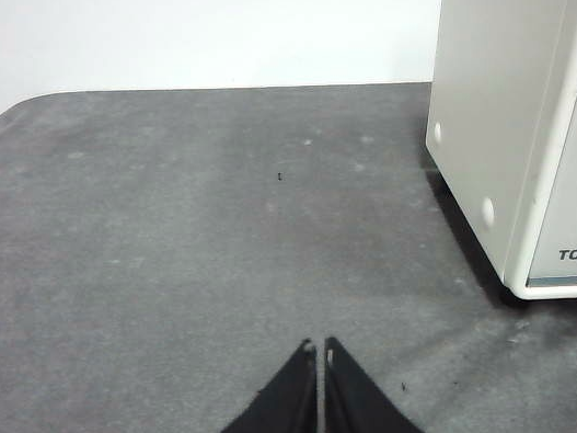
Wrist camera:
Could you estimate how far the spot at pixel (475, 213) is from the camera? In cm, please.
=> 31.4 cm.
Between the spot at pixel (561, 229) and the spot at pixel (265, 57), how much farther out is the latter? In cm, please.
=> 45.0 cm.
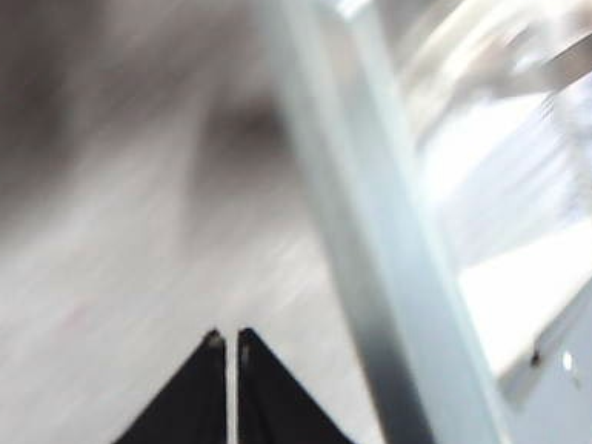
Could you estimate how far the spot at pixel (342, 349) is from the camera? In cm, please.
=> 32.8 cm.
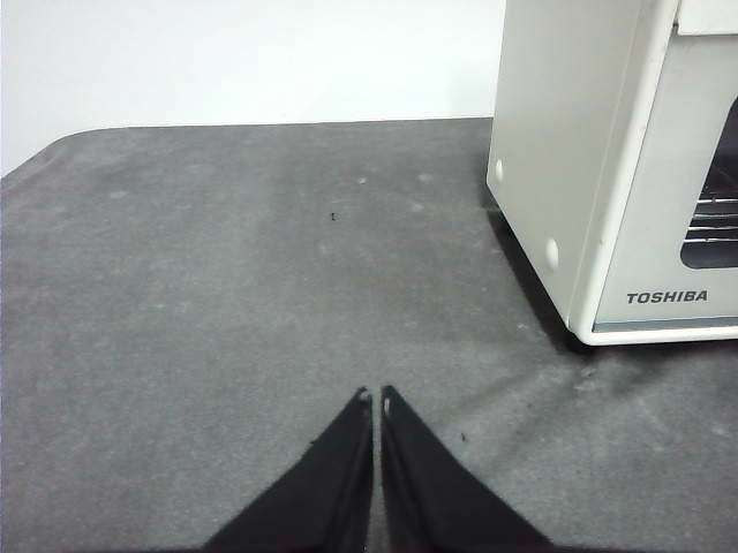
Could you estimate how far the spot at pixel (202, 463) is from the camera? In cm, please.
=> 24.9 cm.
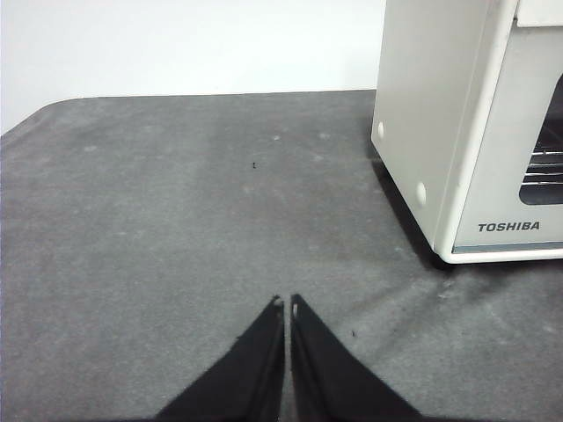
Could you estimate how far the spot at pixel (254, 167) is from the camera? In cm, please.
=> 46.5 cm.
